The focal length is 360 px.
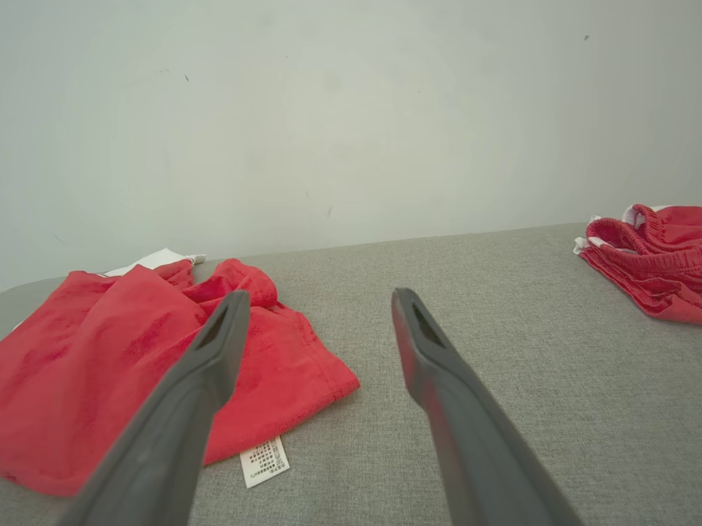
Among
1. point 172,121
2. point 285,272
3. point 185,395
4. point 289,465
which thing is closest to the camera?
point 185,395

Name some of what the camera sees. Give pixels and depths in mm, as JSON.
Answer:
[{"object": "bunched garment", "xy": [692, 267], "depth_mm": 257}]

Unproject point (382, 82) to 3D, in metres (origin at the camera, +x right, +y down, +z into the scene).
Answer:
(0.045, -0.264, 0.545)

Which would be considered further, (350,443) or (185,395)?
(350,443)

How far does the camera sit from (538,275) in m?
0.334

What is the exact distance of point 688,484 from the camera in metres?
0.163

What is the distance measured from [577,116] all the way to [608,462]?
0.514 m

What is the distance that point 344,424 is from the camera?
21.3 cm

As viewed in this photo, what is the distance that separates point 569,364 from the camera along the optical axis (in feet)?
0.767

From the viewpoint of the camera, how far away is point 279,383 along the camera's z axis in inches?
9.10

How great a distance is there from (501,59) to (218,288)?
1.607 feet

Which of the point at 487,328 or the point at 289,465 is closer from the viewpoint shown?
the point at 289,465

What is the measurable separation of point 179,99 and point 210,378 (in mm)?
632

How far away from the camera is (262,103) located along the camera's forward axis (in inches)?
22.52

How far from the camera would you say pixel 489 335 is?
0.267 m

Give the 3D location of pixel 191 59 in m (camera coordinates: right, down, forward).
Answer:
(-0.245, -0.314, 0.557)

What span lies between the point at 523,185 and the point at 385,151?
22.4 cm

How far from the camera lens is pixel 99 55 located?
56.7 centimetres
